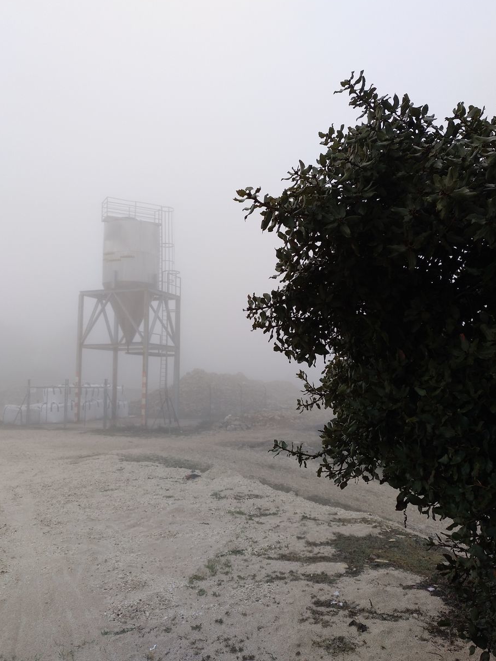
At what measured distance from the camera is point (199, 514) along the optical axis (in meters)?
8.35

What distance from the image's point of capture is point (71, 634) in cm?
462

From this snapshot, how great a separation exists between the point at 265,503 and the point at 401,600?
432cm

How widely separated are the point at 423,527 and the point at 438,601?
4012 millimetres

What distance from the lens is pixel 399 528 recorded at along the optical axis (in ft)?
26.6

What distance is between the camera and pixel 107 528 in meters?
7.76

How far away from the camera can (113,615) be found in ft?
16.3

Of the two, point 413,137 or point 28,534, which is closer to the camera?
point 413,137

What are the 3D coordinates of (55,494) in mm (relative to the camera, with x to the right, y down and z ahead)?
(-3826, 3258, 9880)

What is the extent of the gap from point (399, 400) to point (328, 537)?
523 cm

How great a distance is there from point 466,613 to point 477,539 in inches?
86.4

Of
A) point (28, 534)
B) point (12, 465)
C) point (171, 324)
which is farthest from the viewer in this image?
point (171, 324)

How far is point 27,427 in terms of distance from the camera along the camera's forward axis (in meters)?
25.0

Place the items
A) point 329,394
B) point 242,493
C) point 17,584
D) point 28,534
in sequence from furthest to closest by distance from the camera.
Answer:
point 242,493 → point 28,534 → point 17,584 → point 329,394

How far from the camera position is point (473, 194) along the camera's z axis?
2.28 meters

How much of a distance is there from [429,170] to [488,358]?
1.09 m

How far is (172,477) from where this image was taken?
1123cm

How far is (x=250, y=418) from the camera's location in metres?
27.0

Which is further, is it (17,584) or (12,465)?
(12,465)

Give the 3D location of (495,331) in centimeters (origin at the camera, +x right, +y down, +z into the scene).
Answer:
(118, 0, 238)

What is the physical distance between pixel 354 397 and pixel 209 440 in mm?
17792

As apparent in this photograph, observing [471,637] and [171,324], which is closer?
[471,637]

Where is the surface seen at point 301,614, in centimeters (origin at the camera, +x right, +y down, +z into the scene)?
(52, 277, 488)
